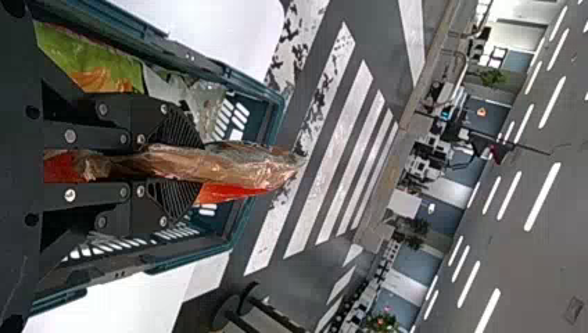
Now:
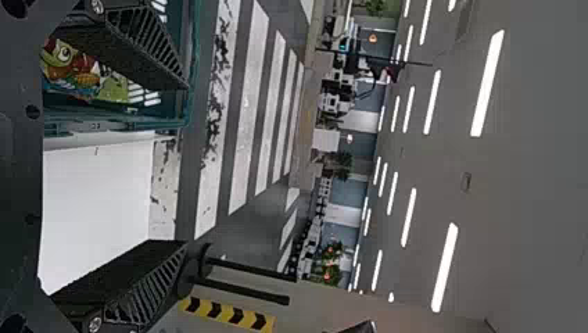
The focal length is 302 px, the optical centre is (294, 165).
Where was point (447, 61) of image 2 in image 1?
[571, 156]
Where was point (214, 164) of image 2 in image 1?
[282, 207]
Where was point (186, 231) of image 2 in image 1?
[238, 265]
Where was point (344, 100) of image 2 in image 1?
[434, 167]
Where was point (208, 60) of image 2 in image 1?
[303, 110]
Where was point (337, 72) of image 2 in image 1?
[433, 138]
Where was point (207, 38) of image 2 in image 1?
[308, 89]
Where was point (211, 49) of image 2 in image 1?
[309, 100]
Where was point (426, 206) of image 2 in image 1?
[509, 317]
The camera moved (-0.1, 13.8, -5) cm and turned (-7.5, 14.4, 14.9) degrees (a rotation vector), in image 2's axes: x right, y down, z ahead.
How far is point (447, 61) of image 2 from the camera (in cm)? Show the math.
Match in image 1: (571, 156)
Lens distortion: small
Without the rotation = (571, 156) rotated by (7.5, -14.4, -14.9) degrees = (447, 69)
Disparity in y = 69 - 61 = 8 px, too small to triangulate
Depth ~ 549.0 cm
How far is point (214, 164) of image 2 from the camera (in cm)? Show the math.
Match in image 1: (282, 207)
Lens distortion: small
Without the rotation = (282, 207) rotated by (7.5, -14.4, -14.9) degrees = (211, 180)
Disparity in y = 180 - 164 = 16 px
Pixels from centre = 180 - 165 = 15 px
Depth = (focal length * move down - pixels from centre * move ahead) / disparity = (302 * 13.8 - 15 * (-5)) / 16 = (4167.6 - (-75)) / 16 = 4242.6 / 16 = 265.2 cm
